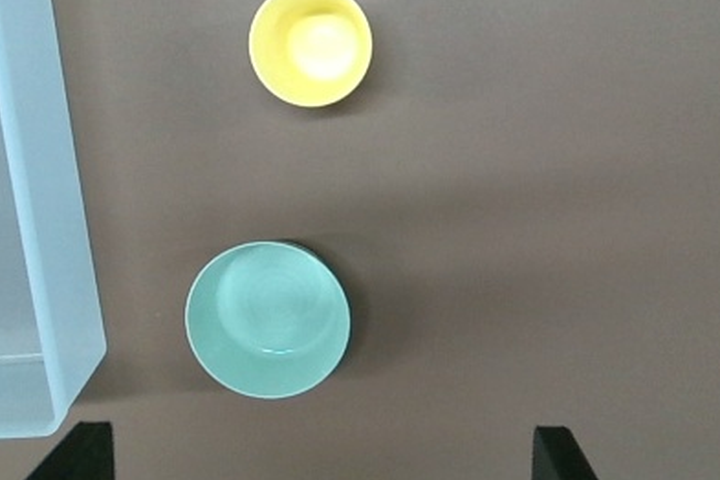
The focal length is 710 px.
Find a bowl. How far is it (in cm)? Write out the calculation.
Pixel: (266, 303)
Edge pixels: (185, 320), (349, 320)
Apparent size = 349 - 185 = 164 px
True size ≈ 12.2 cm
Distance = focal length × true size / apparent size = 710 × 12.2 / 164 = 52.8 cm
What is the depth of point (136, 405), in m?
0.579
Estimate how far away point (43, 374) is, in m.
0.548
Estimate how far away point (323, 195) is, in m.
0.543
